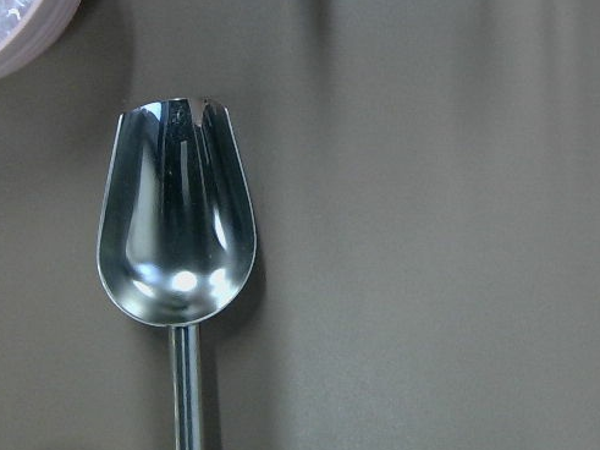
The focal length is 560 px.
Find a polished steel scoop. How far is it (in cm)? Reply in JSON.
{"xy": [177, 243], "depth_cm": 35.9}
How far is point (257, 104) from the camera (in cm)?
39.0
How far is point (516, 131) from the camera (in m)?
0.39
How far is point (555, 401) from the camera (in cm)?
39.4
